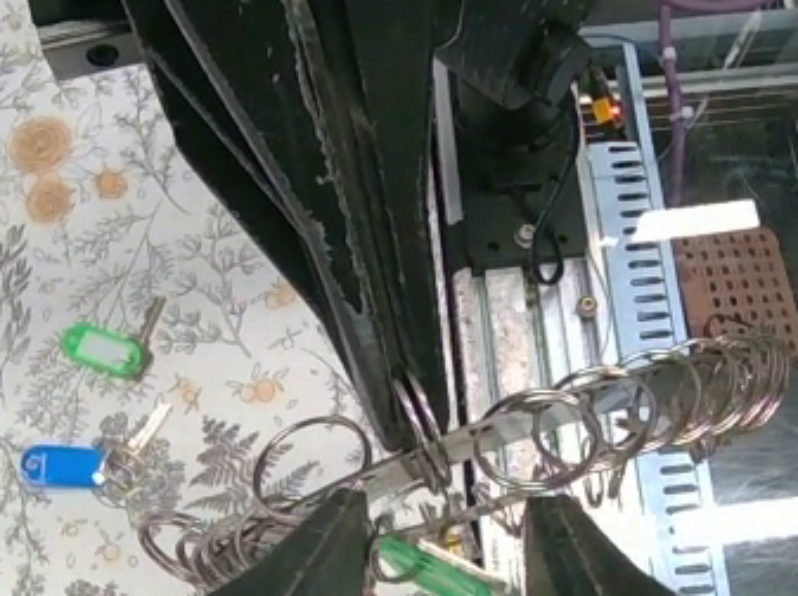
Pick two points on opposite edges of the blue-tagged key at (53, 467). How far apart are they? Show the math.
Physical size: about 4.5 cm
Edge pixels: (22, 467), (103, 467)
Size in pixels = 103 - 22 = 81 px
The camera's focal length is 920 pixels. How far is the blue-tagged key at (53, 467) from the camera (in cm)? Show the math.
Depth = focal length * physical size / size in pixels = 920 * 4.5 / 81 = 51.1 cm
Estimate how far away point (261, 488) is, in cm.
50.1
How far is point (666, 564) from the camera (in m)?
0.495
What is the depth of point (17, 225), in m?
0.556
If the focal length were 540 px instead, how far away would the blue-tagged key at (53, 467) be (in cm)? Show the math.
Depth = focal length * physical size / size in pixels = 540 * 4.5 / 81 = 30.0 cm
